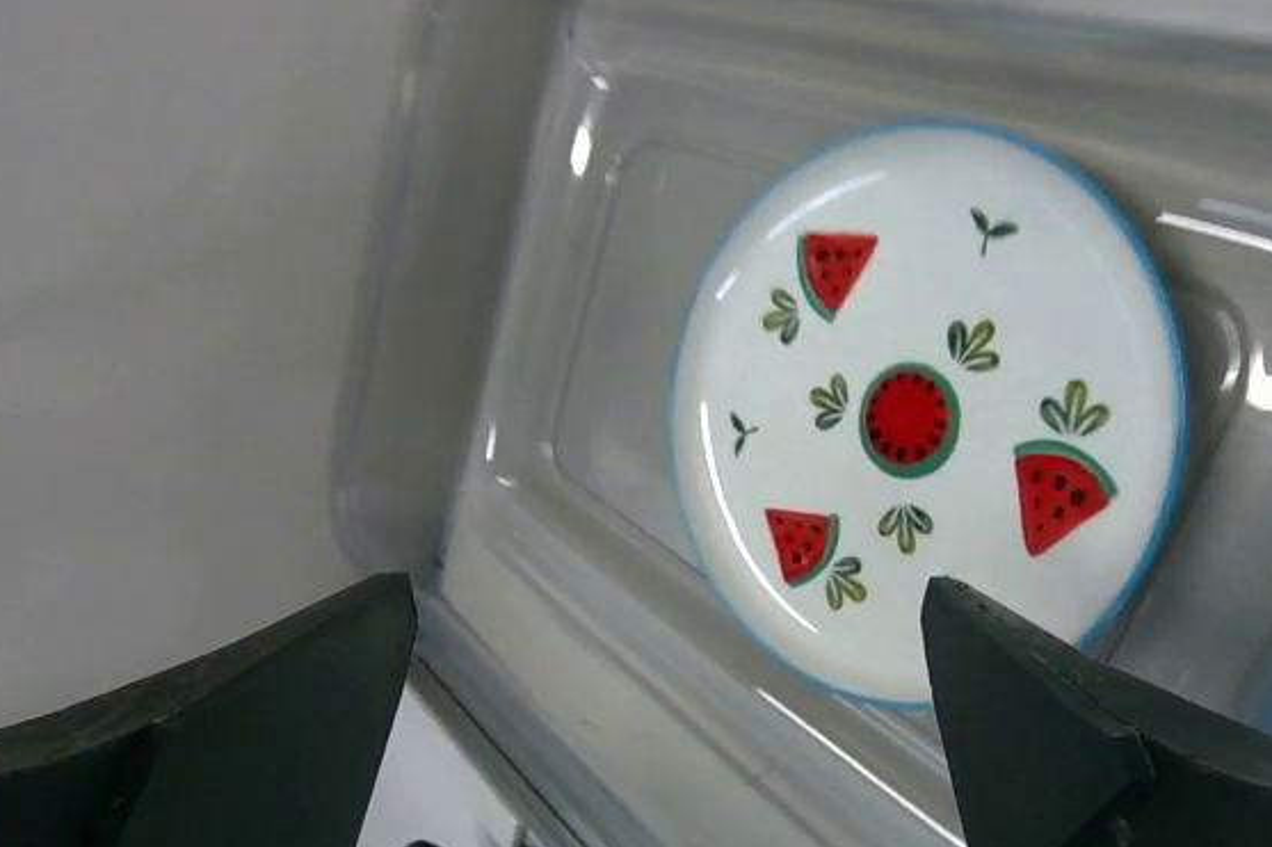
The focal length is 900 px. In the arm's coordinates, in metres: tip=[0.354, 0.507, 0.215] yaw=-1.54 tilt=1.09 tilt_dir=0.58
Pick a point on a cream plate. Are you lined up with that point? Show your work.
Cream plate: pixel (930, 377)
Spot straight below the gripper: (1097, 541)
Offset right in the picture ≈ -0.057 m
Offset up in the picture ≈ 0.055 m
Picture right, in the arm's axes = (cos(yaw), sin(yaw)) = (cos(-1.54), sin(-1.54)) = (0.031, -1.000)
Picture up, in the arm's axes = (-sin(yaw), cos(yaw)) = (1.000, 0.031)
Move = offset right · picture right + offset up · picture up = -0.057 · (0.031, -1.000) + 0.055 · (1.000, 0.031) = (0.053, 0.059) m
Goal = tip + move = (0.354, 0.507) + (0.053, 0.059) = (0.407, 0.566) m
Distance to move = √(0.053² + 0.059²) = 0.079 m
Lined up (within 0.02 m)? 0.079 ≥ 0.02, so no
